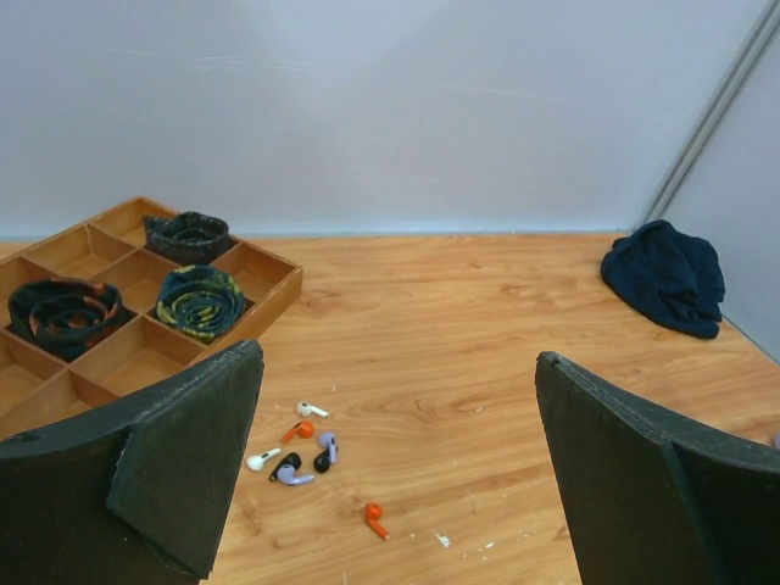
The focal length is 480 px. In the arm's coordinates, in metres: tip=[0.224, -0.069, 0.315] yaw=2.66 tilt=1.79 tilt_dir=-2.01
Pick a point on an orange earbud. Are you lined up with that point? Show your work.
Orange earbud: at (372, 512)
Going straight down, the gripper lands: below the image
Offset right in the image ≈ 0.032 m
Offset up in the image ≈ 0.108 m
Image right, in the arm's axes = (cos(yaw), sin(yaw)) = (cos(2.66), sin(2.66)) = (-0.886, 0.463)
Image up, in the arm's axes = (-sin(yaw), cos(yaw)) = (-0.463, -0.886)
Move = offset right · image right + offset up · image up = 0.032 · (-0.886, 0.463) + 0.108 · (-0.463, -0.886) = (-0.078, -0.081) m
Goal = tip + move = (0.224, -0.069) + (-0.078, -0.081) = (0.146, -0.150) m
Length of the move = √((-0.078)² + (-0.081)²) = 0.112 m
Lined up (within 0.02 m)? 0.112 ≥ 0.02, so no
